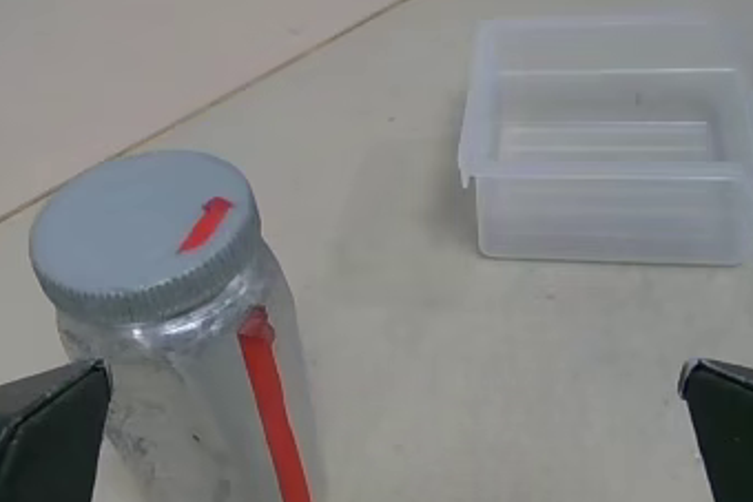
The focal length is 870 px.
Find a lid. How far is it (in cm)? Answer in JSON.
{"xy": [147, 233], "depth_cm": 17.7}
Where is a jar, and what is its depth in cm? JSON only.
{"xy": [162, 277], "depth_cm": 17.2}
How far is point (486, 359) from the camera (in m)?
0.27
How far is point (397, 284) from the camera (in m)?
0.30
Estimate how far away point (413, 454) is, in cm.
25.1
